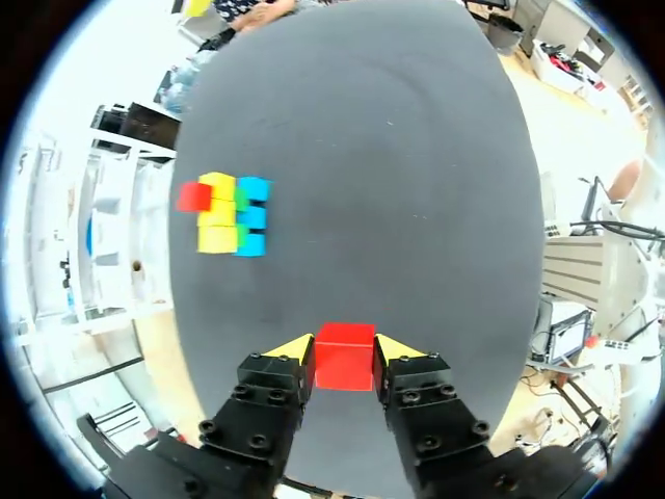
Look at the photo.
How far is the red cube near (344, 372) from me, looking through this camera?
The depth is 9.8 cm.
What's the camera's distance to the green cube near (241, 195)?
Its depth is about 25.3 cm.
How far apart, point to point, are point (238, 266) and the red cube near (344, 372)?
Just about 27.3 cm.
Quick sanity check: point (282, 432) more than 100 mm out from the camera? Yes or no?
No
